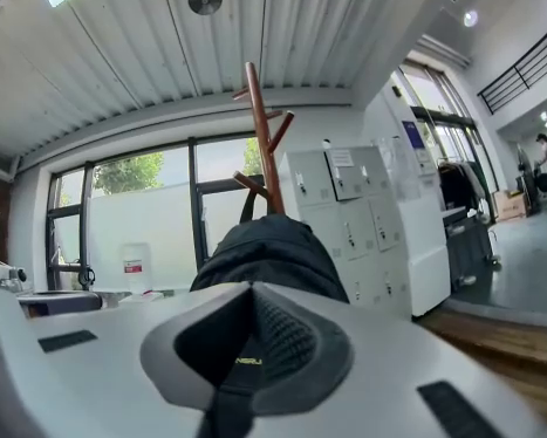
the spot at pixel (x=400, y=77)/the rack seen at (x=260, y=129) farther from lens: spot at pixel (x=400, y=77)
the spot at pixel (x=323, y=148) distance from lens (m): 1.43
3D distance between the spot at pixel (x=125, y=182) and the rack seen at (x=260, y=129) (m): 2.38
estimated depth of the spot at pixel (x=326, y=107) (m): 1.98
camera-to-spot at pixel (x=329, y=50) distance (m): 1.33
